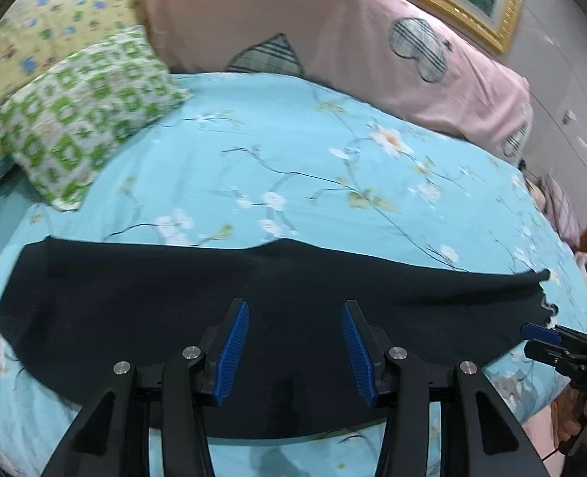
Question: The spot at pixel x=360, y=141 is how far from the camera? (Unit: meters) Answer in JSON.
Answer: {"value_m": 0.449}

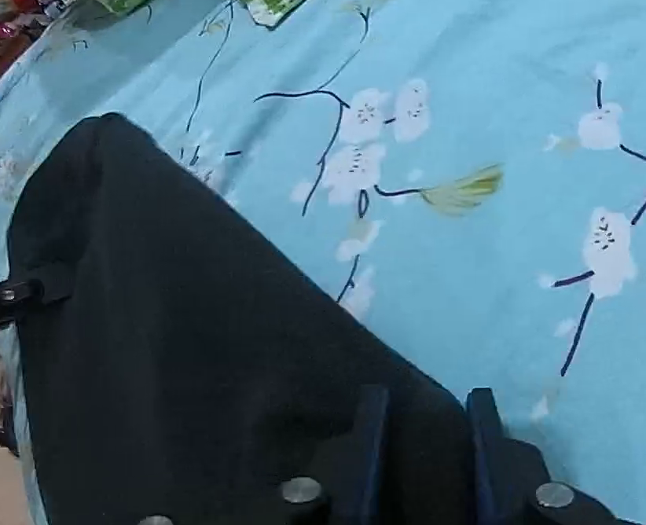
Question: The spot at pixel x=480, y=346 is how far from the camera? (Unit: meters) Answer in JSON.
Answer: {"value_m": 0.126}

